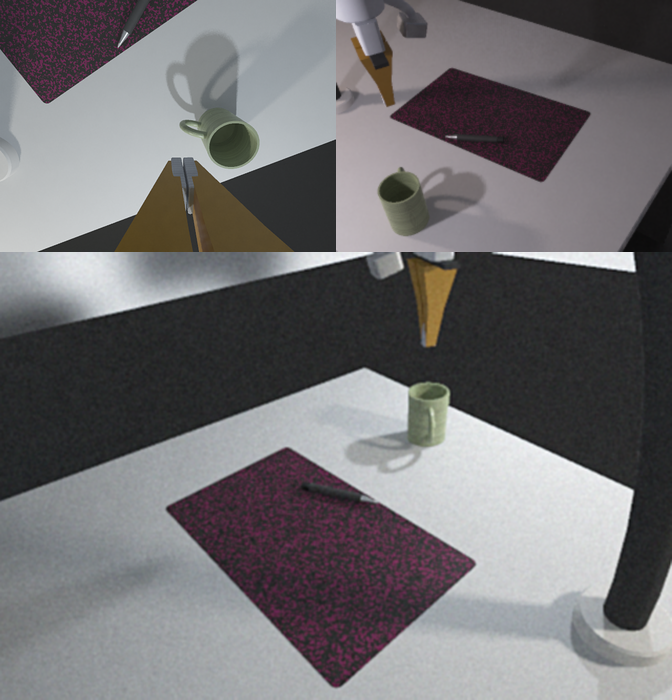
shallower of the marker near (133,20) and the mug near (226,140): the marker
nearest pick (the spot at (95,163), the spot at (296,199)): the spot at (95,163)
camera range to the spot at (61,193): 36 cm
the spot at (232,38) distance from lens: 27 cm
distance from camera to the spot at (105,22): 26 cm
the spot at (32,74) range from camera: 29 cm
